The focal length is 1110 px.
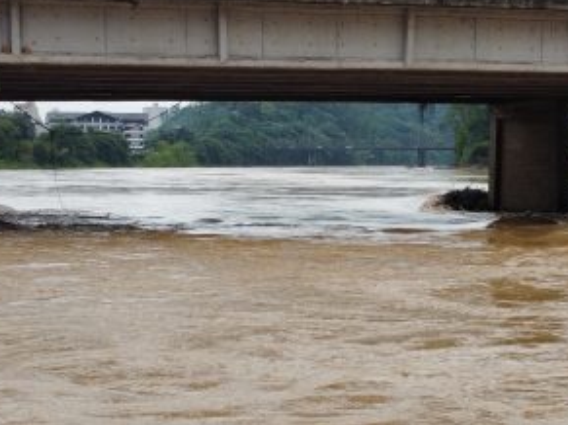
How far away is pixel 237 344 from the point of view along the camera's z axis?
39.6 feet

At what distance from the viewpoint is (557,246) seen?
25889 millimetres

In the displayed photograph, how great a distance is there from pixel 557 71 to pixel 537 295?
15439 mm

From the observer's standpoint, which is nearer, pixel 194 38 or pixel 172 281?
pixel 172 281

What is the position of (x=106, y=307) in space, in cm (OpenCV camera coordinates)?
(-243, 130, 1540)

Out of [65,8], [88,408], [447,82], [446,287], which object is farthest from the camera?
[447,82]

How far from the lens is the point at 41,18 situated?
2782 centimetres

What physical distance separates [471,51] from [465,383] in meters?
21.5

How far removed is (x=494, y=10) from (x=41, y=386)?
22.5m

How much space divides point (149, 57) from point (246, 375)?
19.3 metres

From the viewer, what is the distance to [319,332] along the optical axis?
508 inches

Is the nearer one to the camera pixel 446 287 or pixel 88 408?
pixel 88 408

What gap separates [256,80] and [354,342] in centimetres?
2257

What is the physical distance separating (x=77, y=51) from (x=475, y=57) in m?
10.6

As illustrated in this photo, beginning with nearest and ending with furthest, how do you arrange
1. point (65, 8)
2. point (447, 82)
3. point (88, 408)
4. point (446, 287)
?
point (88, 408)
point (446, 287)
point (65, 8)
point (447, 82)

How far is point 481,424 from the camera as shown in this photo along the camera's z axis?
8.29 m

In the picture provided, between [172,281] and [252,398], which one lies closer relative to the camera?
[252,398]

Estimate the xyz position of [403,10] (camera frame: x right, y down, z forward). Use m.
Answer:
(3.18, -5.37, 29.58)

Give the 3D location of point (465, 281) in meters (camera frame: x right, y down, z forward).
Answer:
(3.05, 1.16, 18.52)

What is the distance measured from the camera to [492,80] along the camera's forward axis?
33691 millimetres

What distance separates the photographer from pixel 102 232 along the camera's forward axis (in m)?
31.2

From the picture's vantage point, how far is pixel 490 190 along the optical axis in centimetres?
4331

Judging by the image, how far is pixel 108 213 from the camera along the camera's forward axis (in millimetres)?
41909
